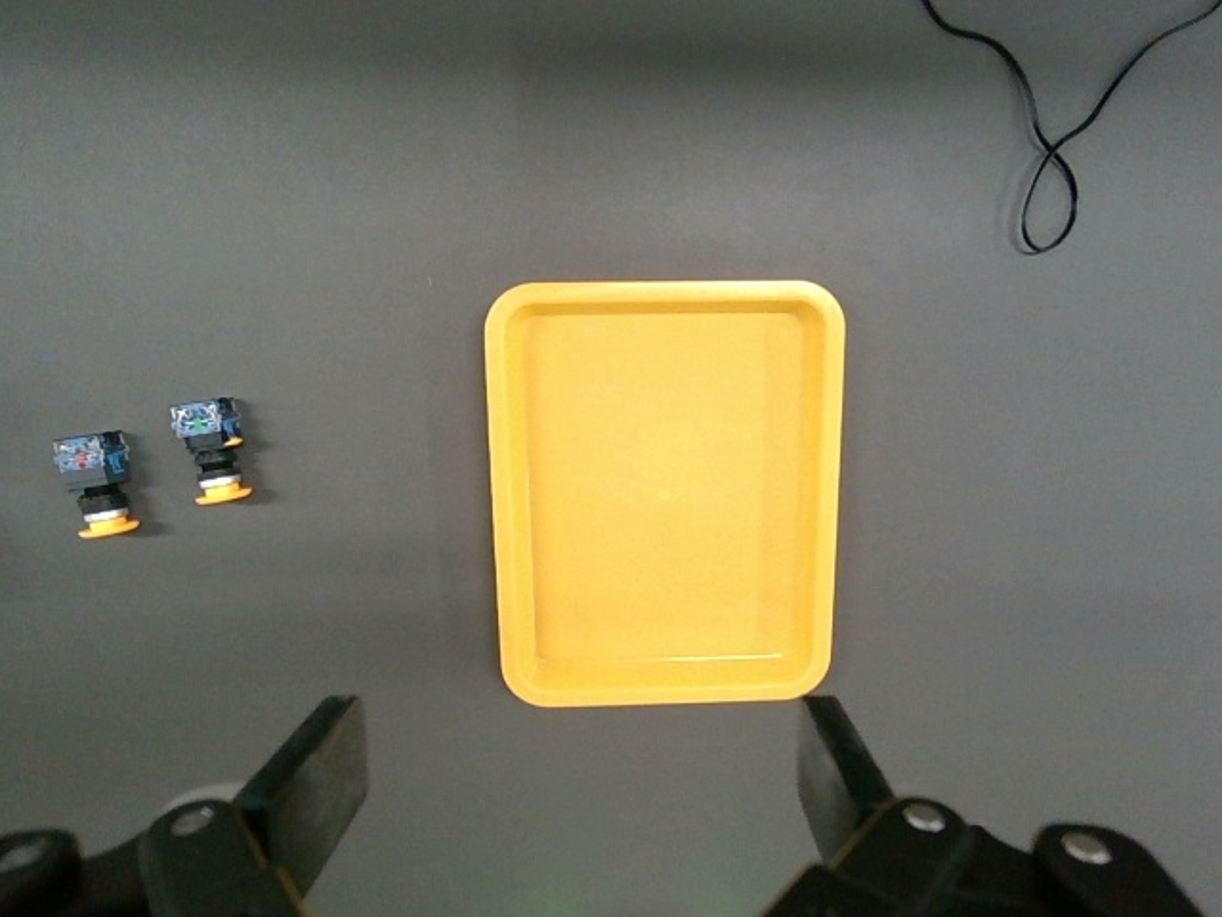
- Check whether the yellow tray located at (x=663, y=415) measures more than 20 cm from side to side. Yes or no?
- Yes.
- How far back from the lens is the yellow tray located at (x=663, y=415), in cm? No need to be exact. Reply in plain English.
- The yellow tray located at (x=663, y=415) appears at a camera distance of 58 cm.
